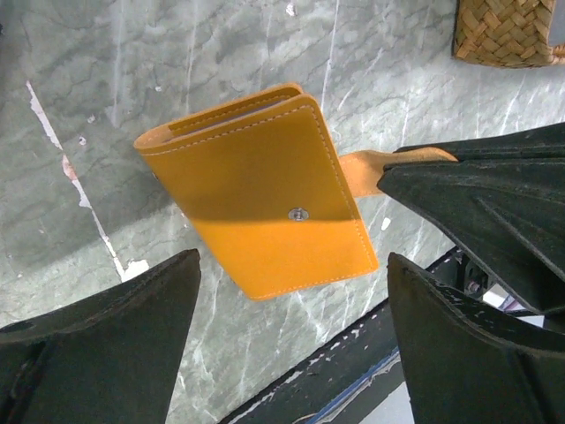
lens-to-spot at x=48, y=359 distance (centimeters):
6
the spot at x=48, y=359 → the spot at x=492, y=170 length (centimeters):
12
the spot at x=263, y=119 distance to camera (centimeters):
14
